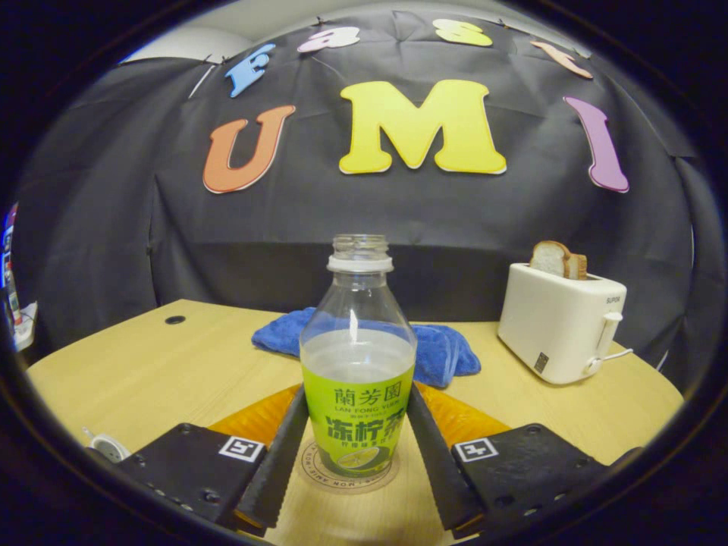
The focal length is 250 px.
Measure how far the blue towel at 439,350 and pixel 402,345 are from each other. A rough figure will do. Around 0.24 m.
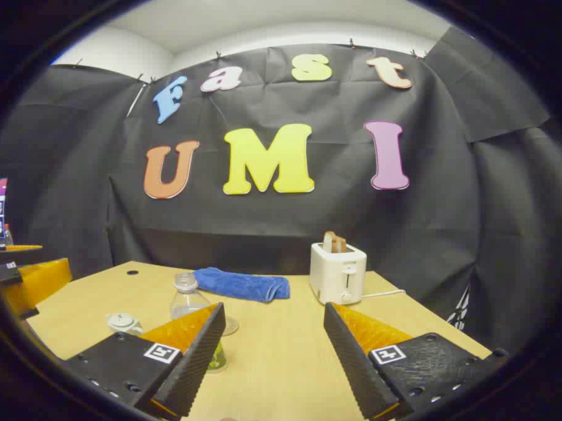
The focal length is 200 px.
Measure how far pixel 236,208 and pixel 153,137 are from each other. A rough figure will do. Around 0.73 m.
